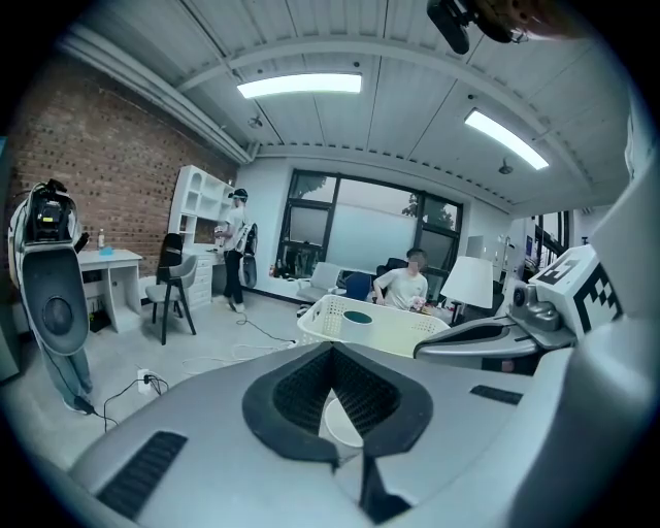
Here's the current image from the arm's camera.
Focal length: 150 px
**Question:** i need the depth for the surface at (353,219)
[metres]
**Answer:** 2.831 m

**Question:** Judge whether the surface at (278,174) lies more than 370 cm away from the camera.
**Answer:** nope

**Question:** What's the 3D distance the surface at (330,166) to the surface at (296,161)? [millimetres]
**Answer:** 643 mm

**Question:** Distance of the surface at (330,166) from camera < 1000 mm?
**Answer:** nope

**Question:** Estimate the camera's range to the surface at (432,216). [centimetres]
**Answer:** 266.1 cm

